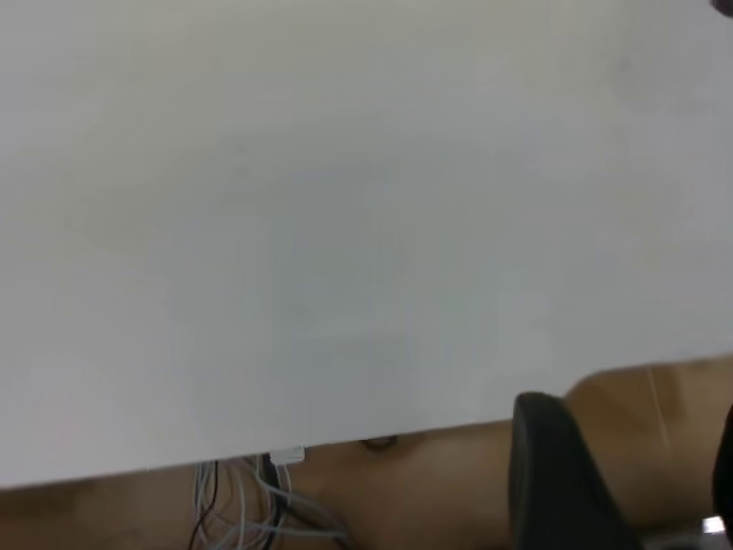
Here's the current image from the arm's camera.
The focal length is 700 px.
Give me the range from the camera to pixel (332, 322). about 20.5 inches
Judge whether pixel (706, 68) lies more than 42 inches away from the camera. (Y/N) N
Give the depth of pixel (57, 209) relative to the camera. about 21.5 inches
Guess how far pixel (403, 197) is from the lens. about 21.1 inches
